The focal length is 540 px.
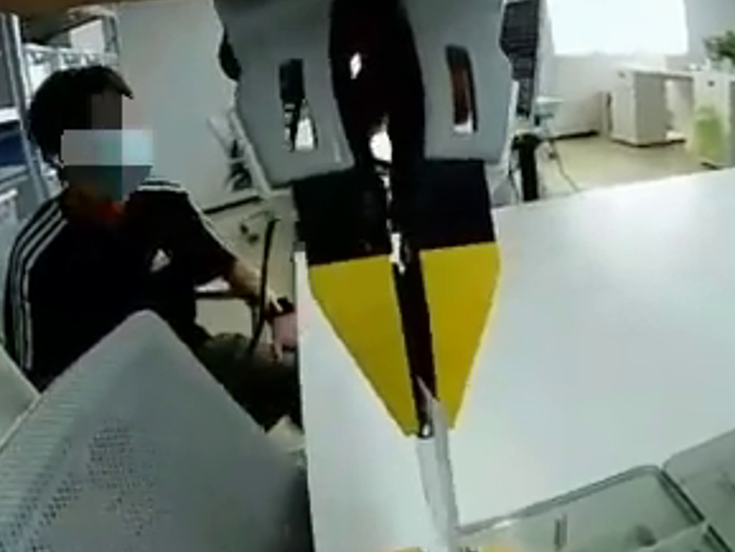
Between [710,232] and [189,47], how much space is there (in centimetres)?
416.4

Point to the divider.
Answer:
(441, 487)

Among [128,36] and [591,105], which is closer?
[128,36]

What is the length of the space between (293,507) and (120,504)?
0.141 meters

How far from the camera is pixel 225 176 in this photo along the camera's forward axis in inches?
167.61

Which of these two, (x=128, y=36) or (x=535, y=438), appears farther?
(x=128, y=36)

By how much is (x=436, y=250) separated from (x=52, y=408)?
0.219m

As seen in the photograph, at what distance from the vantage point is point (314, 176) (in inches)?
5.14

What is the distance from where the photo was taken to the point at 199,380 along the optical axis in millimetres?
342

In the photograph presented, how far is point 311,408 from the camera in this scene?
45.0 centimetres

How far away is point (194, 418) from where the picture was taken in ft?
1.053

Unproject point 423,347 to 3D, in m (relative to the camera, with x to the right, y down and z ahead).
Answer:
(0.014, 0.017, 0.129)

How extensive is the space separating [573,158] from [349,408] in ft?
13.742

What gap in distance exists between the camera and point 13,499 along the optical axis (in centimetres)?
18.4

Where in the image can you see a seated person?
(113,240)

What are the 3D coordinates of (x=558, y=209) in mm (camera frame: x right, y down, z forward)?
(296, -107, 801)

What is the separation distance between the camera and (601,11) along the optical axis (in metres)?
4.131

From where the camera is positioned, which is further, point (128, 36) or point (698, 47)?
point (698, 47)

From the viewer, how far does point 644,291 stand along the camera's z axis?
514 millimetres
